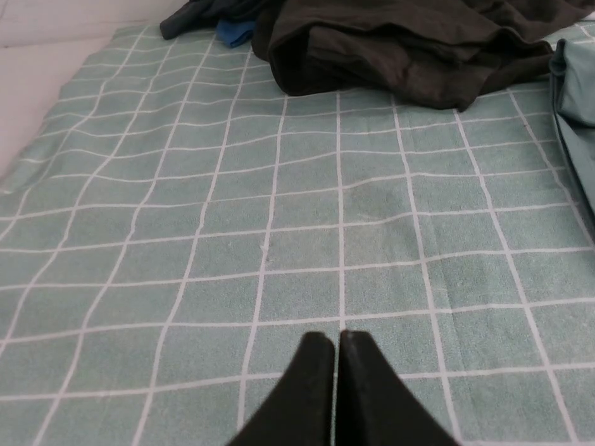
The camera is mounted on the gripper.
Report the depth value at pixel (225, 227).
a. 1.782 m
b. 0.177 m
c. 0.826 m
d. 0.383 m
d. 0.383 m
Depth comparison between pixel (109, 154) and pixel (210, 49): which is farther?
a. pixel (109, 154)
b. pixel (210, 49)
b. pixel (210, 49)
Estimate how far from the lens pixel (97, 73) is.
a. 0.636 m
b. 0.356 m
a. 0.636 m
